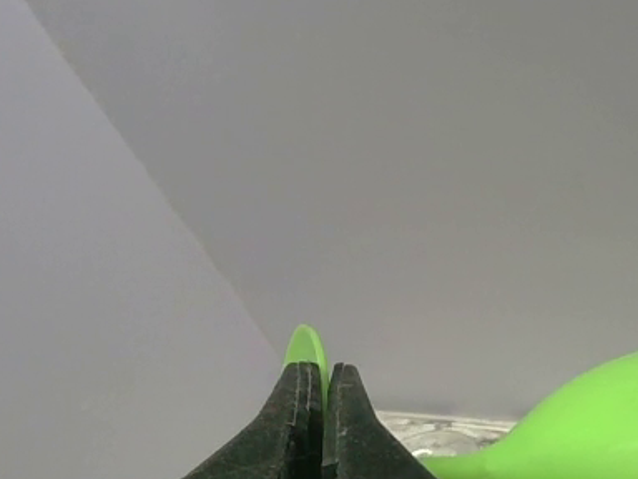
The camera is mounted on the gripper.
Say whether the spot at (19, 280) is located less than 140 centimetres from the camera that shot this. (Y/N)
Y
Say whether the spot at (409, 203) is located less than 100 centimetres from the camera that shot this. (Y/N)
Y
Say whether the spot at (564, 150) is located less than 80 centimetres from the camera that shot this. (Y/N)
Y
